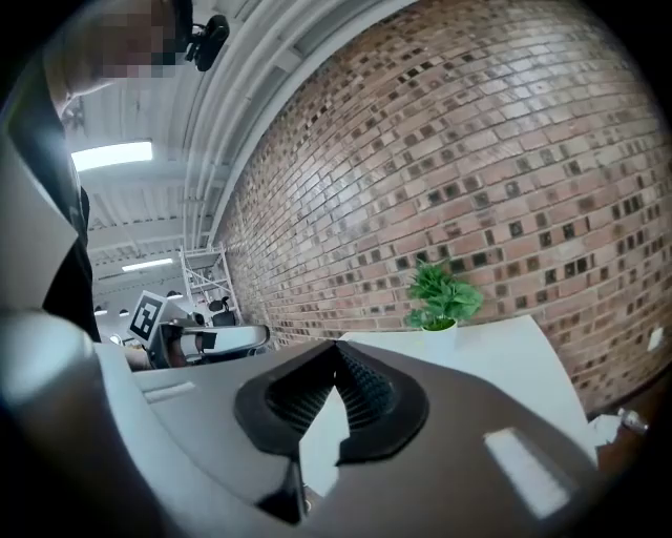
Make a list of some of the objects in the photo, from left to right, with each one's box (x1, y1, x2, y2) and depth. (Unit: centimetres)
white metal scaffold: [180, 243, 244, 325]; 233.9 cm
green potted plant: [406, 262, 483, 353]; 37.6 cm

